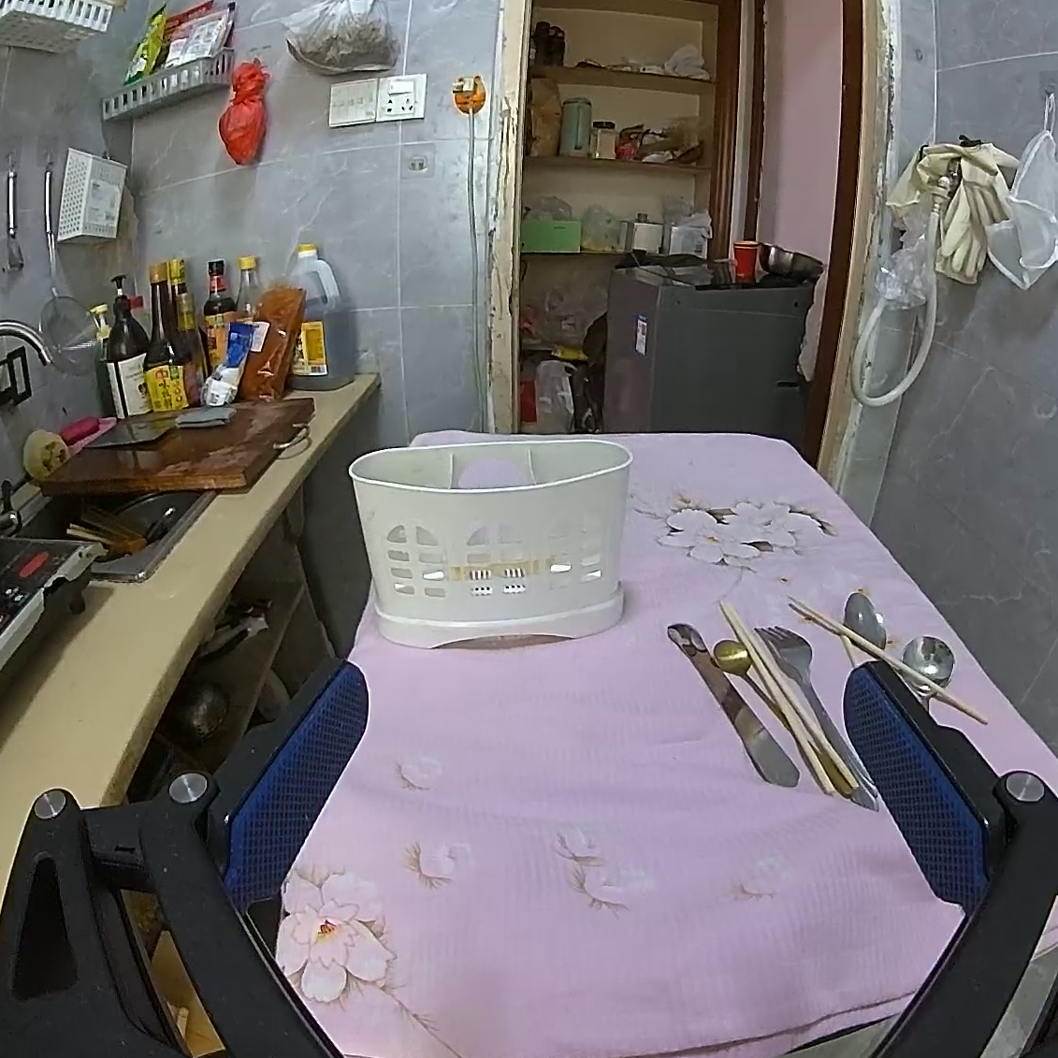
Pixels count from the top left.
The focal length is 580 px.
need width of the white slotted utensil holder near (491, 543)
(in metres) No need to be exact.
Around 0.18 metres
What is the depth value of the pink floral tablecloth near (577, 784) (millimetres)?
Around 291 millimetres
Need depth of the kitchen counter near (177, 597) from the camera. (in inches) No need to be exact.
Around 15 inches
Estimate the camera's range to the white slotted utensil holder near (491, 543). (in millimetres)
Around 361 millimetres
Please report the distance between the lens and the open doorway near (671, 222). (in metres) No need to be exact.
Around 2.07 metres
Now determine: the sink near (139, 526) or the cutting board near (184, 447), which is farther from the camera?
The cutting board
